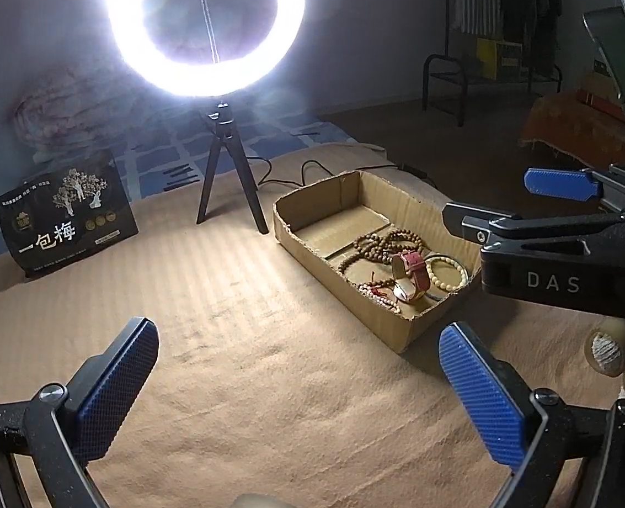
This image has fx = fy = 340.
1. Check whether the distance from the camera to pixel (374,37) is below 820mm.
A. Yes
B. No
B
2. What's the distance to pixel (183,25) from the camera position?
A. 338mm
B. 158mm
A
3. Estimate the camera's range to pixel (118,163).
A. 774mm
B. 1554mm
A
